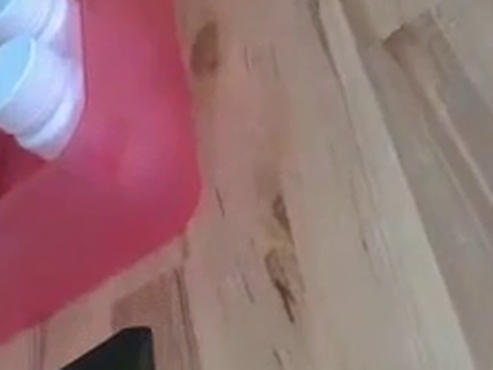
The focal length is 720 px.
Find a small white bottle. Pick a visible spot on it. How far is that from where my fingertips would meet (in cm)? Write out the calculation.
Where the fingertips would meet: pixel (343, 355), depth ≈ 10.9 cm
Small white bottle: pixel (27, 98), depth ≈ 26.2 cm
Ahead = object depth - fingertip depth = 26.2 - 10.9 = 15.3 cm
Right of the fingertips ≈ -10.1 cm
Down from the fingertips ≈ -6.9 cm
Total distance = √(ahead² + right² + down²) = √(15.3² + (-10.1)² + (-6.9)²) = 19.6 cm
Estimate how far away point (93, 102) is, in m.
0.240
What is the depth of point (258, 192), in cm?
26.7
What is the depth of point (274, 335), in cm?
23.6
